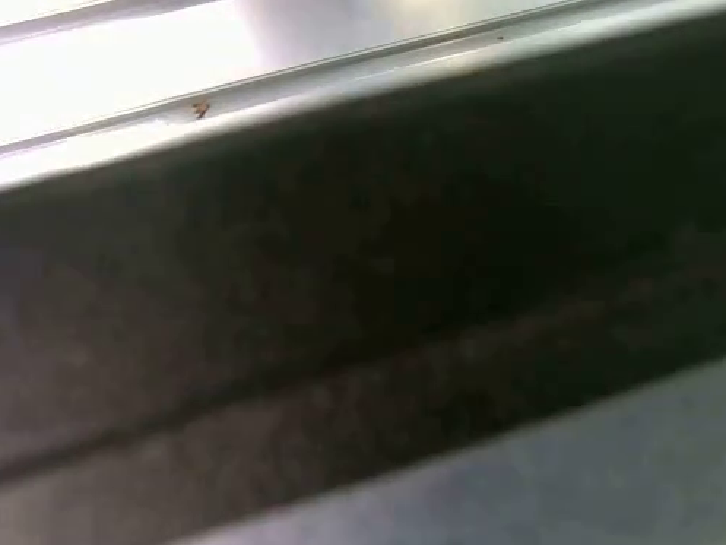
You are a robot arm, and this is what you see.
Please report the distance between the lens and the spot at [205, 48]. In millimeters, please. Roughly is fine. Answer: 198 mm
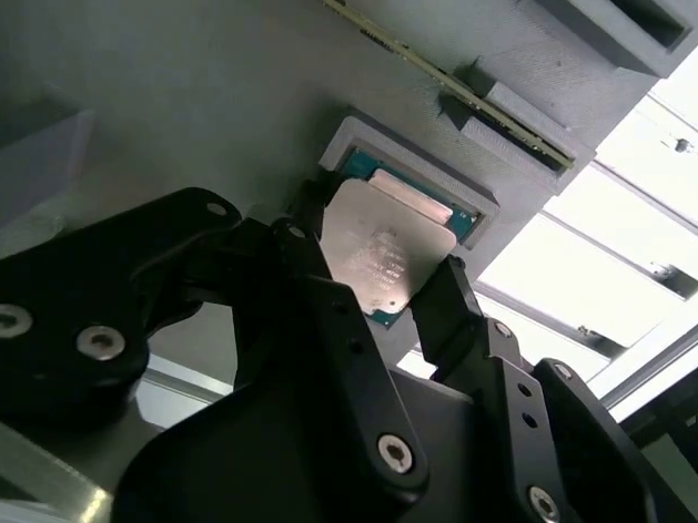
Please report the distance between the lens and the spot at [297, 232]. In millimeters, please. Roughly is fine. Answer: 111 mm
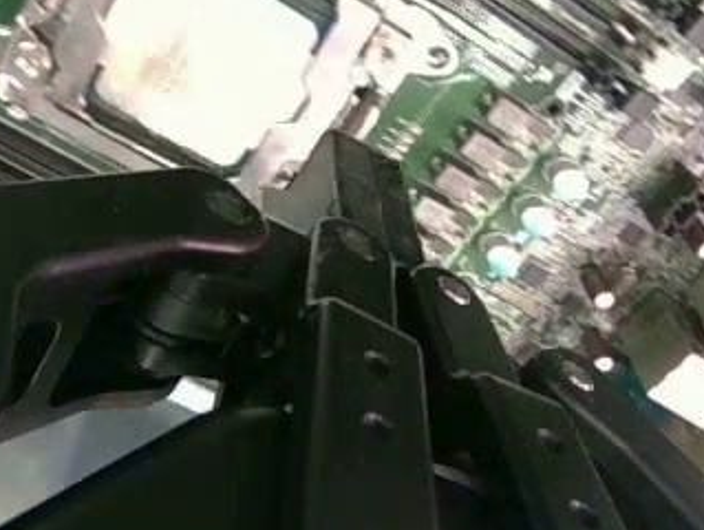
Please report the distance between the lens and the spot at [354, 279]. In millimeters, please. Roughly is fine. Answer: 112 mm
